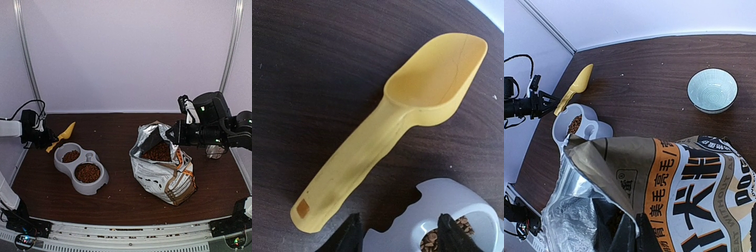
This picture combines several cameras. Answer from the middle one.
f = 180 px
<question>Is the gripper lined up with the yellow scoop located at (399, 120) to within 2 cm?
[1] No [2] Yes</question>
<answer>1</answer>
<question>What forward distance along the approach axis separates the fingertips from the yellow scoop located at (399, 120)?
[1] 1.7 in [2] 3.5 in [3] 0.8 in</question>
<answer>1</answer>
